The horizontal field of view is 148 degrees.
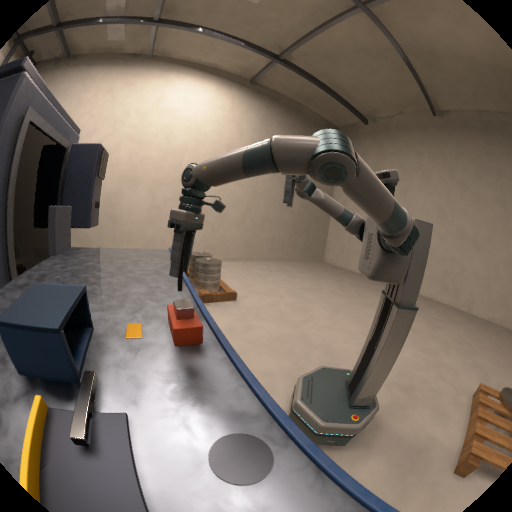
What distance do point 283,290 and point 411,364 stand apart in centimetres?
247.1

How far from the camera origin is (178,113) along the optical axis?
3691 mm

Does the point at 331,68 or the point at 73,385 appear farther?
the point at 331,68

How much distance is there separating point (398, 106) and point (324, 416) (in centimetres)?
728.3

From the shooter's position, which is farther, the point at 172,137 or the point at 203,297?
the point at 172,137

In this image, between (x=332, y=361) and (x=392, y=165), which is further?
(x=392, y=165)

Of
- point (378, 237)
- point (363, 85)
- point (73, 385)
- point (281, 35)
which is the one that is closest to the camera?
point (73, 385)

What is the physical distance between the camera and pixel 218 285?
279.1 centimetres

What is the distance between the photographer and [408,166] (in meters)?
4.185

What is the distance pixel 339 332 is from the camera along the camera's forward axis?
2189 millimetres

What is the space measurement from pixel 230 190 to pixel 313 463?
16.969 ft

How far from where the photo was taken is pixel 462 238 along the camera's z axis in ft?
9.811

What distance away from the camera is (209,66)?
357.9 cm

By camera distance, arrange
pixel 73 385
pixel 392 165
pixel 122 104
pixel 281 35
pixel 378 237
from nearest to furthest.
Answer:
1. pixel 73 385
2. pixel 378 237
3. pixel 281 35
4. pixel 122 104
5. pixel 392 165

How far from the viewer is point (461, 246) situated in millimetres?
3022

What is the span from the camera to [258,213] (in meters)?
5.444

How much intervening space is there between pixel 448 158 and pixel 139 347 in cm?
669.7

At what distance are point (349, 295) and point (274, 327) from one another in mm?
2180

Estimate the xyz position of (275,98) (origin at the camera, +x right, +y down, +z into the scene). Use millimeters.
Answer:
(606, -4896, 4783)

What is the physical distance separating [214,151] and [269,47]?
3113 millimetres

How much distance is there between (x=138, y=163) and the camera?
3597mm

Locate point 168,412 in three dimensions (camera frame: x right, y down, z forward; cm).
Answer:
(-15.8, 28.2, 25.4)

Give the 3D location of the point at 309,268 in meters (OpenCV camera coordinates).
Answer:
(1.578, 0.369, 5.696)
